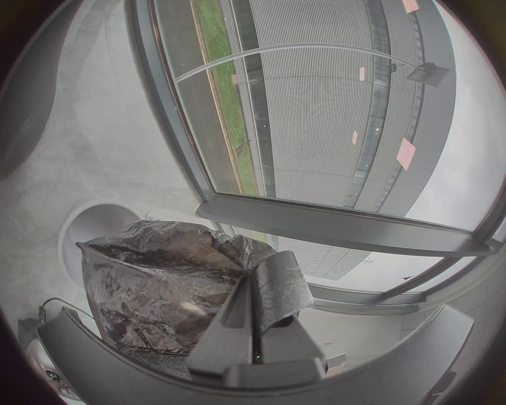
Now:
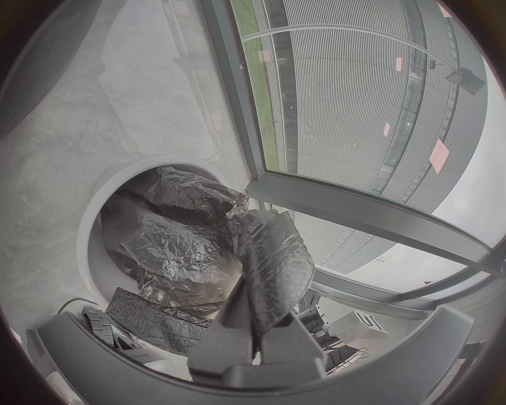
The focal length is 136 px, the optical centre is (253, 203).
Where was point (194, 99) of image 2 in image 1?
[137, 144]
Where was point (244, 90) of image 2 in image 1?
[181, 127]
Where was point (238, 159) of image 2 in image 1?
[185, 186]
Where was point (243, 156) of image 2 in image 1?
[190, 182]
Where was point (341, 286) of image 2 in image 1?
[321, 294]
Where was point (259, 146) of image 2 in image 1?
[204, 172]
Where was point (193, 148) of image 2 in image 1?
[139, 182]
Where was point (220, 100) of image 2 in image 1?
[160, 139]
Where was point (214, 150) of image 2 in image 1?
[158, 182]
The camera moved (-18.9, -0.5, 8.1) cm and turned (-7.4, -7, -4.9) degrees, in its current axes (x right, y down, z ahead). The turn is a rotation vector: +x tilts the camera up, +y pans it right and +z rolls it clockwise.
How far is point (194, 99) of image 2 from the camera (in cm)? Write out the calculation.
Match in image 1: (137, 144)
Lens distortion: too large to triangulate
Estimated depth ≈ 31.0 cm
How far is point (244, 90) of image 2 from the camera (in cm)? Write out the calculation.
Match in image 1: (181, 127)
Lens distortion: too large to triangulate
Estimated depth ≈ 41.1 cm
